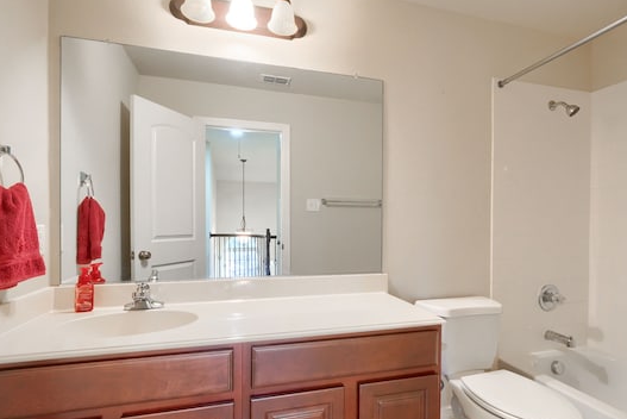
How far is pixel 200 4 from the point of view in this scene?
1.46 meters

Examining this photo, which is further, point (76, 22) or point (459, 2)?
point (459, 2)

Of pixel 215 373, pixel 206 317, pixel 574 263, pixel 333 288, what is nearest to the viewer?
pixel 215 373

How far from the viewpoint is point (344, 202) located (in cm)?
174

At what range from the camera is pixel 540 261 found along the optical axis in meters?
1.99

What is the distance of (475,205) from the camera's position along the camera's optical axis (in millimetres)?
1903

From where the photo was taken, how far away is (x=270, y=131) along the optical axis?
1679mm

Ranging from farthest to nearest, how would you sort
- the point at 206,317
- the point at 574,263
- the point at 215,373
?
the point at 574,263 > the point at 206,317 > the point at 215,373

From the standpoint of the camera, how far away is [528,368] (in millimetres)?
1904

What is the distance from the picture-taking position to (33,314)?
1275mm

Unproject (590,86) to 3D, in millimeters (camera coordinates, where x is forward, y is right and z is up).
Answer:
(2162, 1944, 858)

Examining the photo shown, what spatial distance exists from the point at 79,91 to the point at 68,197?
459 millimetres

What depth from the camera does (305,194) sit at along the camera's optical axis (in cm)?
173

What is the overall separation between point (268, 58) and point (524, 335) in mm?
2219

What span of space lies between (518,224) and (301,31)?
5.62ft

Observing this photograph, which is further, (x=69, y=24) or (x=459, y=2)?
(x=459, y=2)

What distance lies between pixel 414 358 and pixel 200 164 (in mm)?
1301

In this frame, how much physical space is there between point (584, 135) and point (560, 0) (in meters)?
0.87

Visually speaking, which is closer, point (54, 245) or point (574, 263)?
point (54, 245)

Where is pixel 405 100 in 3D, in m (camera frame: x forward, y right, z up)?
(1.81, 0.52, 0.61)

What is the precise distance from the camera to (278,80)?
5.49 feet

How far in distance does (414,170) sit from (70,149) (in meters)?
1.66

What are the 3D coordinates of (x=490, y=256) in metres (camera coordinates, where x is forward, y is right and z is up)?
(1.91, 1.11, -0.30)
